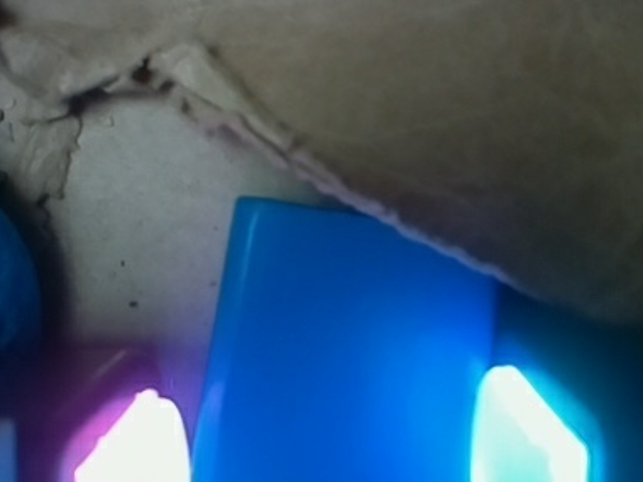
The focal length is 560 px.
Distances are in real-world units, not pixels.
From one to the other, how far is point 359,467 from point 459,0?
0.188 feet

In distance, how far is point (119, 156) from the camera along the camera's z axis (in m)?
0.07

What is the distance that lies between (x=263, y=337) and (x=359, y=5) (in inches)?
1.65

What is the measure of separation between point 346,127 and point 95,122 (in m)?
0.03

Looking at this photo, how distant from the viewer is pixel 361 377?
0.06 metres

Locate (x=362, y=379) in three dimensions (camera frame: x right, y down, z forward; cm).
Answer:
(0.5, 1.5, 6.3)

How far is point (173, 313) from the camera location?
7.0cm

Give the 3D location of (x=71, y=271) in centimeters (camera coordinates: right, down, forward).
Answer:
(-3.1, 0.4, 6.8)

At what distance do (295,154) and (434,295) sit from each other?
0.072 feet

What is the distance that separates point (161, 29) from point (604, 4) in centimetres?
5.8

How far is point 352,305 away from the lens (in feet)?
0.20

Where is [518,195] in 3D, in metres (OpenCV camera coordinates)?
(0.022, -0.005, 0.062)

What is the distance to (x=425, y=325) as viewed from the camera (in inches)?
2.50

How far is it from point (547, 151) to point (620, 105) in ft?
0.04

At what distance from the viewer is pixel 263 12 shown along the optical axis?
0.218 feet

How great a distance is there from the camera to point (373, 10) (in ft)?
0.22

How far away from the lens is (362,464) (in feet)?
0.21

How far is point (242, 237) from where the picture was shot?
0.07m
